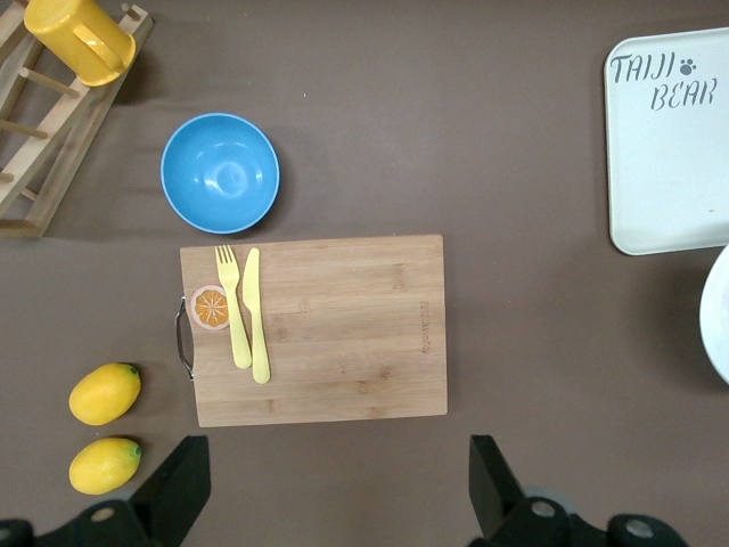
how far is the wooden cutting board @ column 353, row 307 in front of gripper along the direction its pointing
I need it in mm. 398 mm
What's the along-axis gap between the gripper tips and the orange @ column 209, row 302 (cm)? 39.4 cm
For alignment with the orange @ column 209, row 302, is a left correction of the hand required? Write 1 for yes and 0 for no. 1
